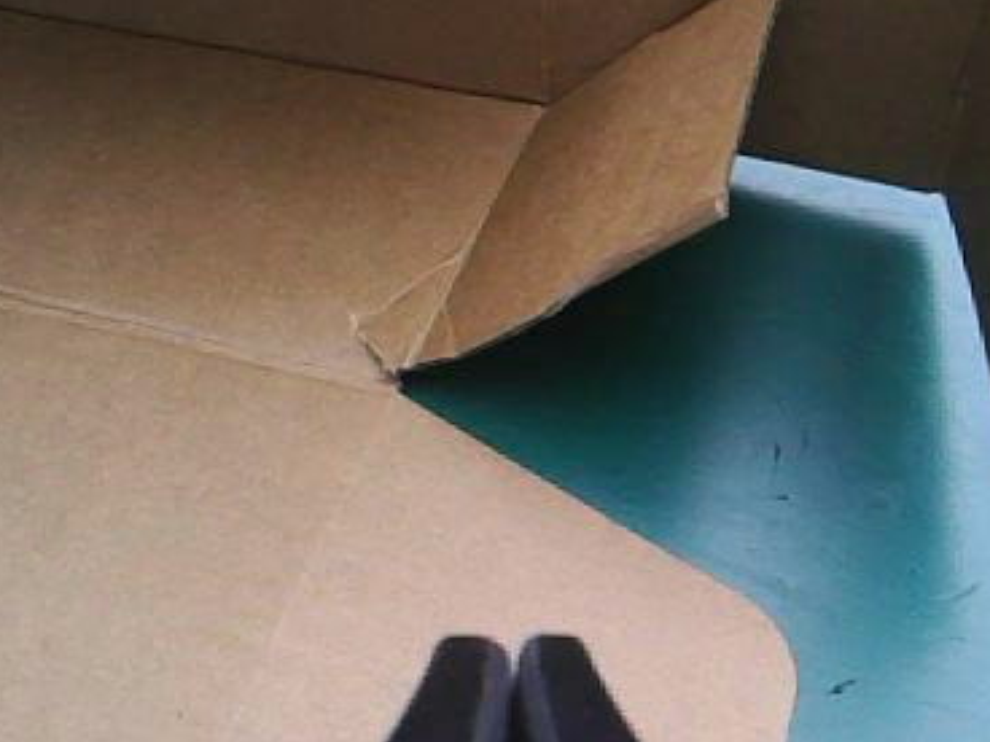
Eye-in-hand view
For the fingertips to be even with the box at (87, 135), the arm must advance 23.9 cm.
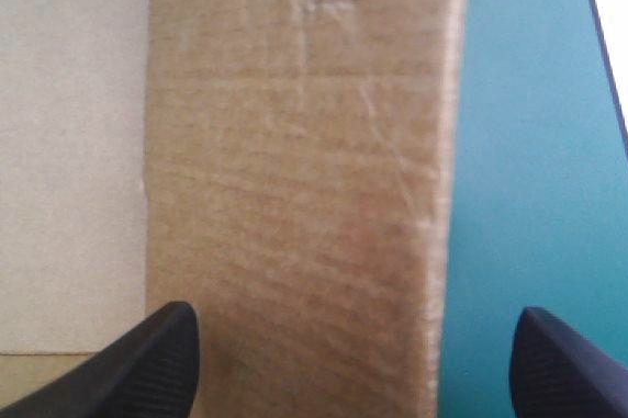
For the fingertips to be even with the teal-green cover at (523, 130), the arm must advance 8.3 cm.
